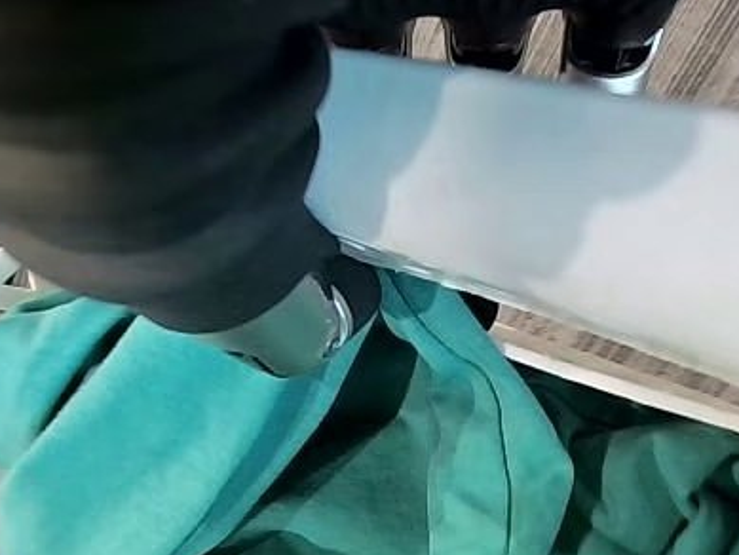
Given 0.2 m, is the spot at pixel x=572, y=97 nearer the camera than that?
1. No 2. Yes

2. Yes

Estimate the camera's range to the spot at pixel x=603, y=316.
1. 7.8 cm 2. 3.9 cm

1. 7.8 cm

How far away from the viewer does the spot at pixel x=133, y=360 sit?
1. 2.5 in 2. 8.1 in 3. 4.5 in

3. 4.5 in

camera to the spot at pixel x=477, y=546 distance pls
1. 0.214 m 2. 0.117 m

2. 0.117 m

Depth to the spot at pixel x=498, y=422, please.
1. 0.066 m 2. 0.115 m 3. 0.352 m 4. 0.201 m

2. 0.115 m

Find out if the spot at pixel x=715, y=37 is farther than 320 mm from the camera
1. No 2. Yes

2. Yes

